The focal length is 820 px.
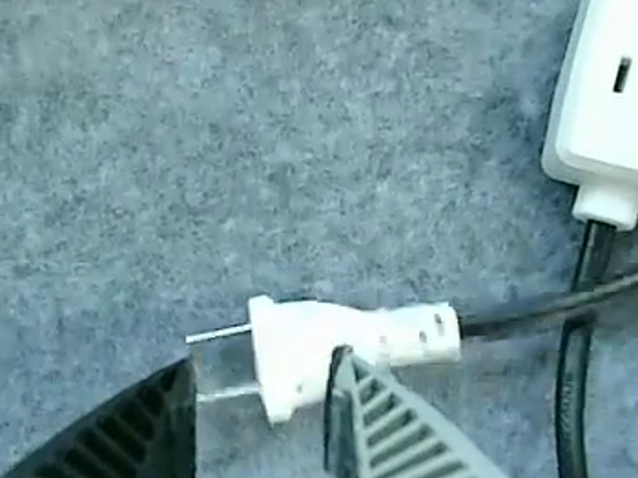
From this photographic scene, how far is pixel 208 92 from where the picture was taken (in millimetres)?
183

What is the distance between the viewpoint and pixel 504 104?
0.596 ft

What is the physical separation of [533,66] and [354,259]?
5.6 centimetres

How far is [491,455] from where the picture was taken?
0.17 metres

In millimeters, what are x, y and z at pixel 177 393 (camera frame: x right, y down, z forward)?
(-21, 23, 120)

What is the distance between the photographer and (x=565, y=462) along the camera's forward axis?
0.551 ft

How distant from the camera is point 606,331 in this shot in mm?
175

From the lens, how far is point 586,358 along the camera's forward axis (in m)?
0.17

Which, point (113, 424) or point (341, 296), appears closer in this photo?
point (113, 424)

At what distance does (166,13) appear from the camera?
186 millimetres

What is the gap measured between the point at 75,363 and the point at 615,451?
113 millimetres

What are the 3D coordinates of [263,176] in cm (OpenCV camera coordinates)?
(-1.2, -1.4, 18.0)

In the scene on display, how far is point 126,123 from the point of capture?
0.597 feet

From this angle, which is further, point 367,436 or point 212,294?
point 212,294

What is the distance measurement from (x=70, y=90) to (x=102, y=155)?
0.057 ft

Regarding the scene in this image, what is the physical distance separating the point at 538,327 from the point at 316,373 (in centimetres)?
4.7

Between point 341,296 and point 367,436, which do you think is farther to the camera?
point 341,296

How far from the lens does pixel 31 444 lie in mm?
171

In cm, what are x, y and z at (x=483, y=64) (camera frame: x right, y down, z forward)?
(3.5, -3.7, 18.3)

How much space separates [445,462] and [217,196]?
0.308 ft

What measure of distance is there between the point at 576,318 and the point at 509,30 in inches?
2.50
